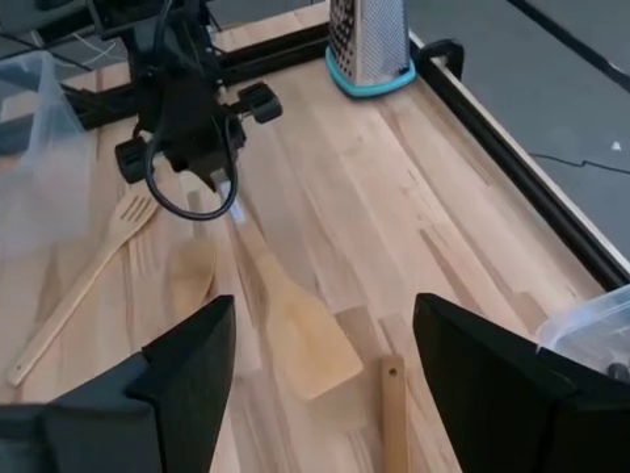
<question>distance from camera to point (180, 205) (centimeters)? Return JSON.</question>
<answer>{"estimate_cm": 59.1}</answer>
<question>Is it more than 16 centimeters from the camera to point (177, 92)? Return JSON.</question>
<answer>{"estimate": true}</answer>
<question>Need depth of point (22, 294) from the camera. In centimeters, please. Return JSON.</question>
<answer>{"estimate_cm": 52.8}</answer>
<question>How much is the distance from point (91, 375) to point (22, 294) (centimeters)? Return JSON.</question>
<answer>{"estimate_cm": 16.8}</answer>
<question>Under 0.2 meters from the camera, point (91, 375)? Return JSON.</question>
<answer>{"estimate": false}</answer>
